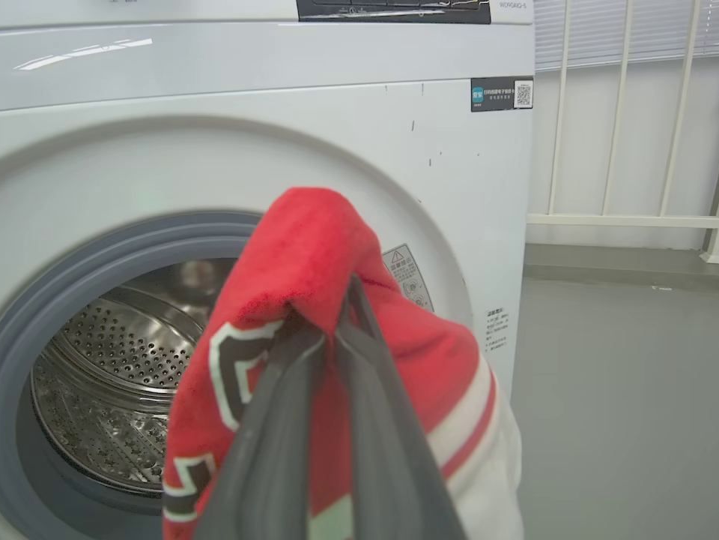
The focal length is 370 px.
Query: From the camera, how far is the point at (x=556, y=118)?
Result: 1584 mm
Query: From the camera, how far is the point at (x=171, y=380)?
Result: 672 mm
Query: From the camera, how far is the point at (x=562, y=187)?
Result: 1688 mm
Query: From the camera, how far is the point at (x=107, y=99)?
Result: 192 mm
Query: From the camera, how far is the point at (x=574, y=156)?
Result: 1634 mm
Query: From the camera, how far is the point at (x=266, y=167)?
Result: 252 mm
